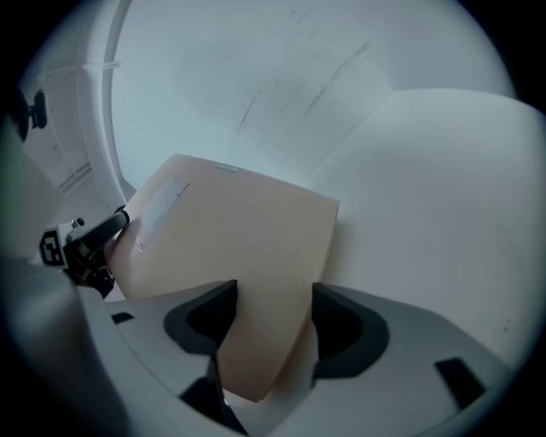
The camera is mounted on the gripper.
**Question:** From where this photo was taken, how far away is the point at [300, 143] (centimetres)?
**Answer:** 37.9cm

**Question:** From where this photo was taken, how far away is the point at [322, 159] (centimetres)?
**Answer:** 39.2cm

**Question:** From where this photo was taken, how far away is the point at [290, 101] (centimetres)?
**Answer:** 29.6cm

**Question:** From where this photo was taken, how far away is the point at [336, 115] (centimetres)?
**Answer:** 29.0cm

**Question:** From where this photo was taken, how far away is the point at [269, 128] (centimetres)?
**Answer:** 36.8cm

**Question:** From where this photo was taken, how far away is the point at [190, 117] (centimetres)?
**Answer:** 37.8cm

